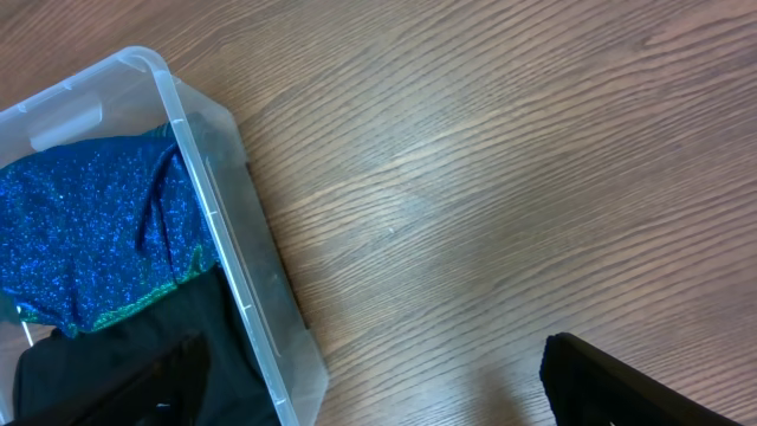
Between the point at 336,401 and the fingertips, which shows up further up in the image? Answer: The fingertips.
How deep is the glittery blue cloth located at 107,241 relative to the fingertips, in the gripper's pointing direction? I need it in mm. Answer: 225 mm.
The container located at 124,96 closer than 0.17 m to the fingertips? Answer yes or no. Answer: No.
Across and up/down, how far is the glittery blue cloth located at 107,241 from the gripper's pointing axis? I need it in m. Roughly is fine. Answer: 0.24 m left / 0.09 m down.
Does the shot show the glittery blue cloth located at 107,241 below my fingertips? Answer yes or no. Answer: No.
